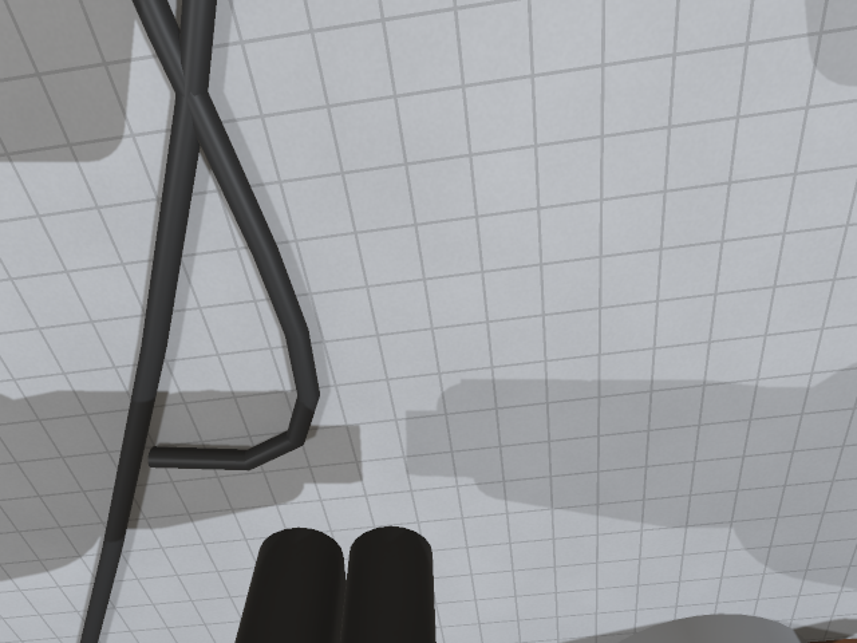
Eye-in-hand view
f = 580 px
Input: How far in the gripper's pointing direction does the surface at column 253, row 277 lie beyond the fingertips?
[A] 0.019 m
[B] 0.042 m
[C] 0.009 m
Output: [B] 0.042 m
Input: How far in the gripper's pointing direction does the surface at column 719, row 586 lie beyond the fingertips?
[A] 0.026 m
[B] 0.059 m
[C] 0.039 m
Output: [C] 0.039 m
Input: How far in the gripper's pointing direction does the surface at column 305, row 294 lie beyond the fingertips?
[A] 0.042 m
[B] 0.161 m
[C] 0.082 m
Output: [A] 0.042 m
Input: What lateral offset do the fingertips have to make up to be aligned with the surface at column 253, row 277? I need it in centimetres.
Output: Left 2.0 cm.
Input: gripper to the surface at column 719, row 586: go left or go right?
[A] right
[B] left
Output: [A] right
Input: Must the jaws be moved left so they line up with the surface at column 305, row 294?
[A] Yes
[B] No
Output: [A] Yes
